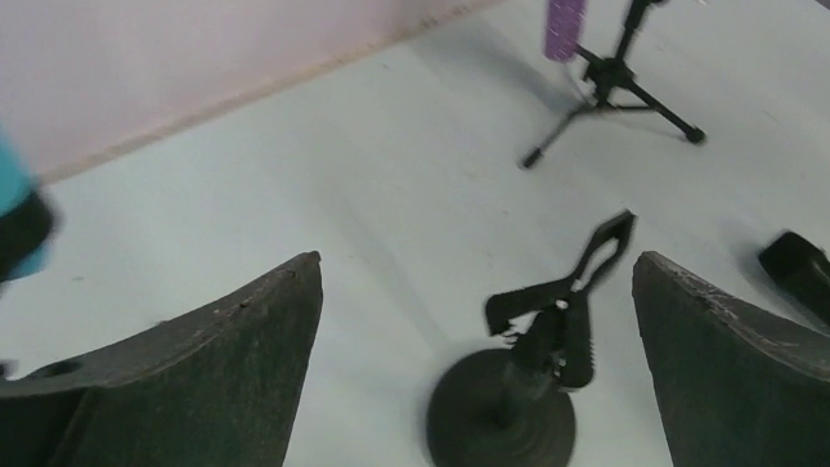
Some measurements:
From the viewpoint of this photo, the round-base stand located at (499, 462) is 15 inches away.
To center on the round-base stand, the arm must translate right.
